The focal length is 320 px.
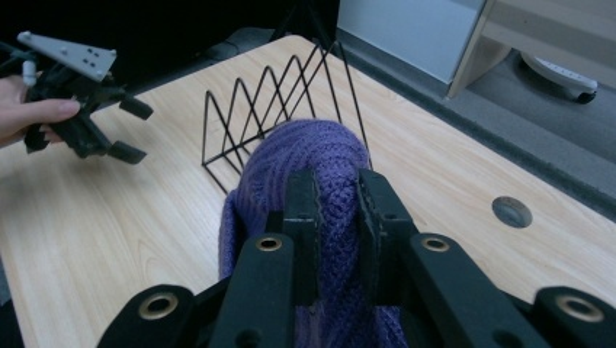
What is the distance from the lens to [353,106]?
0.542 meters

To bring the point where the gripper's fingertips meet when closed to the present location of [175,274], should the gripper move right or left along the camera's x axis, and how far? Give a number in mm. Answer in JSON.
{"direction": "left", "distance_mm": 156}

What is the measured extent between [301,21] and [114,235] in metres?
1.437

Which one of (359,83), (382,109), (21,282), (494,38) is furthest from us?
(494,38)

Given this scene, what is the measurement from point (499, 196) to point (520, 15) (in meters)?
1.091

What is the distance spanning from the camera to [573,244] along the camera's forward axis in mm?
379

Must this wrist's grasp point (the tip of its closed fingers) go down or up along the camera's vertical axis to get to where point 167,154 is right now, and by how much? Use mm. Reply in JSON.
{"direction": "up", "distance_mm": 35}

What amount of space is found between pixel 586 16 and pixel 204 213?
1.344 meters

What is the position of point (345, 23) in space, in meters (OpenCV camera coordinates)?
(0.209, -0.834, 1.749)

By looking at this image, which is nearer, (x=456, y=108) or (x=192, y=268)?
(x=192, y=268)

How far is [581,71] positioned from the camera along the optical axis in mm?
1110

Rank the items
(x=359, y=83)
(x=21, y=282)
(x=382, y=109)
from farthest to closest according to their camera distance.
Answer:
(x=359, y=83)
(x=382, y=109)
(x=21, y=282)

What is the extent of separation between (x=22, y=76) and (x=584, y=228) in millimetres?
680

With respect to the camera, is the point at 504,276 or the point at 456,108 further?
the point at 456,108

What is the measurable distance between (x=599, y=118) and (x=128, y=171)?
1895mm

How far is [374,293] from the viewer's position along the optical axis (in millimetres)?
80

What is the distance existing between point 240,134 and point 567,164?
1.381 meters

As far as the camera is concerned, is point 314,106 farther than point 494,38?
No

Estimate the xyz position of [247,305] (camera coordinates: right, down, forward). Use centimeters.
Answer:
(-1.0, 2.2, 5.3)

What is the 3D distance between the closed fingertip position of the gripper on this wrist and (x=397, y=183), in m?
0.343

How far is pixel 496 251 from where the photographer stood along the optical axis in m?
0.372

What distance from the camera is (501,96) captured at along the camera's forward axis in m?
1.538

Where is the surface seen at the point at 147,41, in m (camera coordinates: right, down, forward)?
(-0.714, -0.593, 1.401)

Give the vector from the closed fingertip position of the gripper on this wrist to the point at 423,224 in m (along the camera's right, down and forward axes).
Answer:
(0.136, 0.057, 0.282)

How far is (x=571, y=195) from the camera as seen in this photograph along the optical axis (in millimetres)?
1217

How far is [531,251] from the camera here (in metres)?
0.372

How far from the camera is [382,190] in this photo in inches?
3.59
